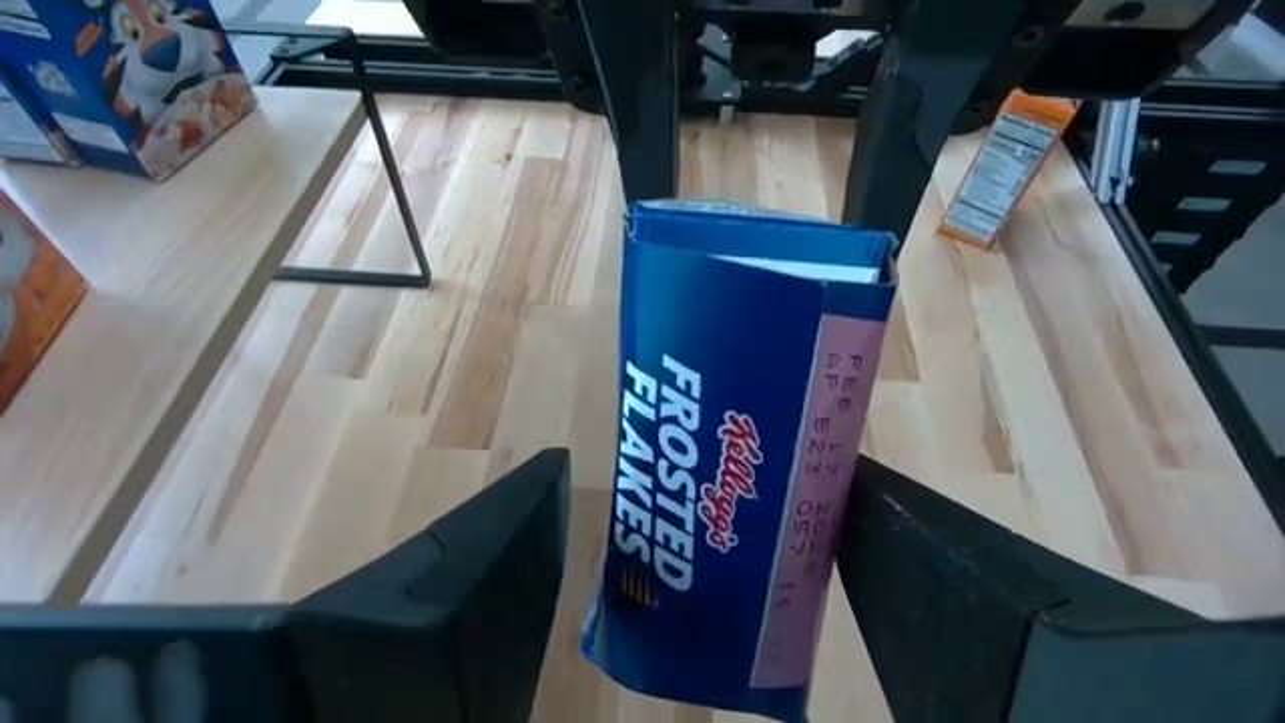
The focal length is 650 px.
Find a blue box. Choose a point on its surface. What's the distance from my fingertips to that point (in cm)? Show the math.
Where the fingertips would meet: pixel (707, 480), depth ≈ 11.0 cm
Blue box: pixel (755, 290), depth ≈ 8.3 cm
Forward = object depth − fingertip depth = 8.3 − 11.0 = -2.7 cm
Right of the fingertips ≈ 0.4 cm
Down from the fingertips ≈ -2.9 cm
Distance = √(forward² + right² + down²) = √((-2.7)² + 0.4² + (-2.9)²) = 4.0 cm
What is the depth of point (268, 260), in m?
0.28
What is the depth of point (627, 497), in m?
0.09
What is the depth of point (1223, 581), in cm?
34.5
